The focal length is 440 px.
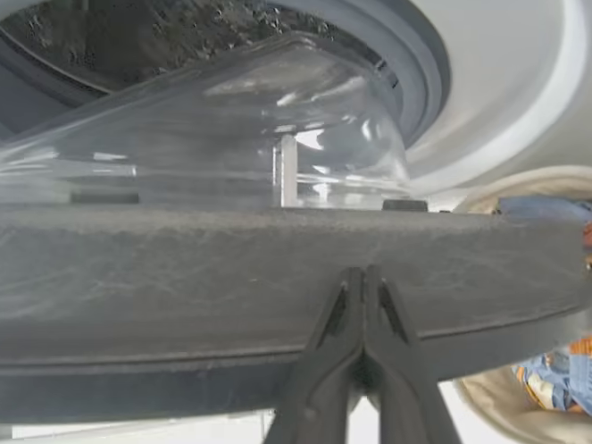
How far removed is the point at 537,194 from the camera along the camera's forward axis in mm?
378

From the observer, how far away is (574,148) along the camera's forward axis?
0.32 meters

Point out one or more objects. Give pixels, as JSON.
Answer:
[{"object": "washing machine door", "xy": [62, 298]}]

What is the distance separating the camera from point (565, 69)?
9.06 inches

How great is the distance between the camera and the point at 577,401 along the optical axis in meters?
0.38

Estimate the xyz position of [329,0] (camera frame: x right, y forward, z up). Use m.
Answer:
(0.016, 0.210, 0.107)

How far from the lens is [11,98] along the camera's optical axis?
0.34 m

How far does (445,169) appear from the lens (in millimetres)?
429

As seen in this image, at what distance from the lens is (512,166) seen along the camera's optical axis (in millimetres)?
379

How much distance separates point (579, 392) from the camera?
0.37m

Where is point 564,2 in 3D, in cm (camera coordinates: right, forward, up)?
(11.7, 17.6, 9.7)
